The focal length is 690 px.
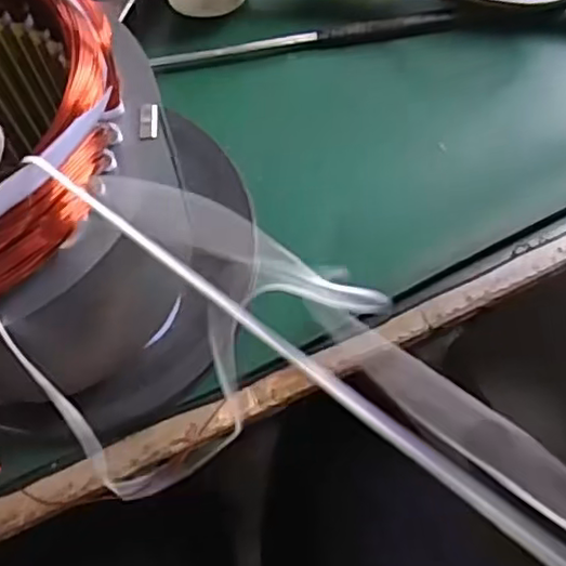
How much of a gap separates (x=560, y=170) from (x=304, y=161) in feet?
0.474

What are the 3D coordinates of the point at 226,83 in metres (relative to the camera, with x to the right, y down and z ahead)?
(-0.035, -0.126, 0.426)

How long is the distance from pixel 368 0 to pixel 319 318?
0.712 ft

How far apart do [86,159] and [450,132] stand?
26.2 cm

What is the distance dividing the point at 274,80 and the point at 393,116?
0.254 ft

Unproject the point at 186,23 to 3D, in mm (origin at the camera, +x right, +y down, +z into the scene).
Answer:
(-65, -176, 451)

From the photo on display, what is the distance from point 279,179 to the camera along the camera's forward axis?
40.0 cm

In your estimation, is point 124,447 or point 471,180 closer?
point 124,447

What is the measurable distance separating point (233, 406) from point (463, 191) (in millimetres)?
178

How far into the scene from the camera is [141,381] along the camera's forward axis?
35.1 centimetres

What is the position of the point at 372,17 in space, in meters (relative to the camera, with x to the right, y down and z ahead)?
(0.058, -0.171, 0.439)

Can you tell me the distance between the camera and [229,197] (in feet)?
1.248

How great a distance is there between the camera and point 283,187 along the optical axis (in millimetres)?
396

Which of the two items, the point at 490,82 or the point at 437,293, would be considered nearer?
the point at 437,293

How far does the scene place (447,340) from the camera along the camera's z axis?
1.272m

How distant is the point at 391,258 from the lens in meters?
0.388

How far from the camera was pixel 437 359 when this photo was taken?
1.266 metres

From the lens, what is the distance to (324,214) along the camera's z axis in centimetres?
38.6

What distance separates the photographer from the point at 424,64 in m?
0.434

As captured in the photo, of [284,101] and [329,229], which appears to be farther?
[284,101]

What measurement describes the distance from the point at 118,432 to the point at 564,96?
32.7 cm
